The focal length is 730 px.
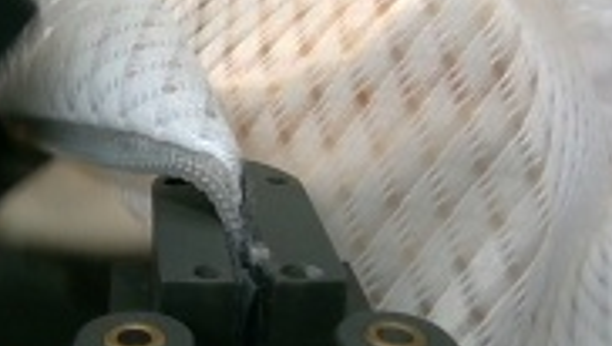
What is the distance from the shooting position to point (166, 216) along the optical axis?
9.2 centimetres

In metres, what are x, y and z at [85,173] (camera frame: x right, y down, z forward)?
(-0.034, 0.000, 0.109)

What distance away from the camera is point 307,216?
0.095 meters

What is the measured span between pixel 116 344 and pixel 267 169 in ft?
0.159

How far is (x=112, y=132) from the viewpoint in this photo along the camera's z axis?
4.11 inches

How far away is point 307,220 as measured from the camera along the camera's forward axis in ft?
0.308

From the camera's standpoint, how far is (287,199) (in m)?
0.099

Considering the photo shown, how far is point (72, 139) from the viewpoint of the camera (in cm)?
10.9

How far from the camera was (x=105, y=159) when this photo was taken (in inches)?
4.20

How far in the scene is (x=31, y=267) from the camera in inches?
3.42

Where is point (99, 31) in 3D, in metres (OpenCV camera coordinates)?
(-0.032, -0.022, 0.111)

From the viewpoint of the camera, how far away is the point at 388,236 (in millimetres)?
142

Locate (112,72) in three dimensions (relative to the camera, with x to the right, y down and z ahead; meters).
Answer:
(-0.029, -0.015, 0.107)
